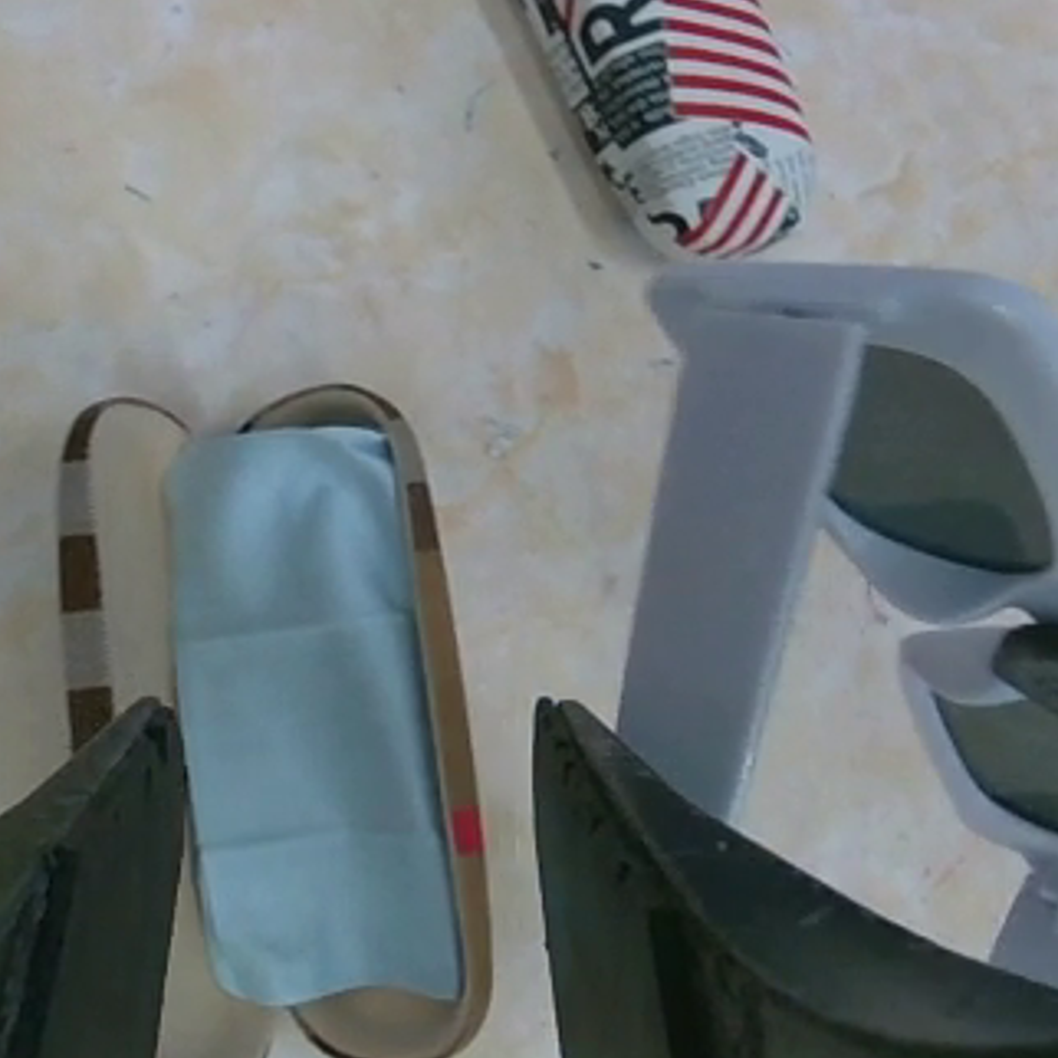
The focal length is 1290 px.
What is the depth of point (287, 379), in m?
0.345
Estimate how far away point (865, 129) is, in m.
0.404
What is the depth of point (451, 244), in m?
0.363
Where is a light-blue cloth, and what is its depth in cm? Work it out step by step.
Pixel: (323, 865)
Edge pixels: (268, 431), (338, 989)
Size in pixels = √((338 − 268)² + (989 − 431)²) = 562 px
Actual size ≈ 13.4 cm
Distance = focal length × actual size / size in pixels = 1290 × 13.4 / 562 = 30.8 cm
